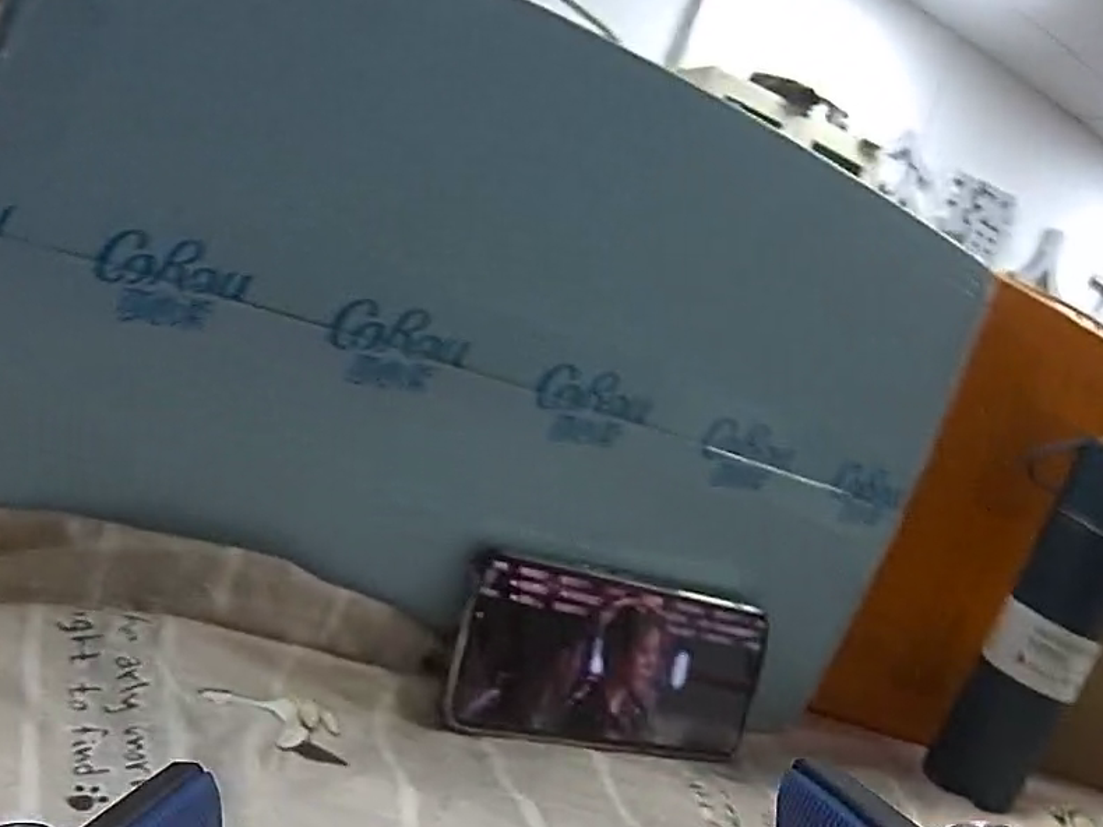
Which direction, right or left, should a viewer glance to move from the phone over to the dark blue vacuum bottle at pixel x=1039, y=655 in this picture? Right
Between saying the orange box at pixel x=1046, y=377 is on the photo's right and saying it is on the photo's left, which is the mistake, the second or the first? The second
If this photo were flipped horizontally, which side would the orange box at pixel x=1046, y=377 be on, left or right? Left
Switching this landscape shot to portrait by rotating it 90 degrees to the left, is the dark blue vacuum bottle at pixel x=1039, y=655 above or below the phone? Above
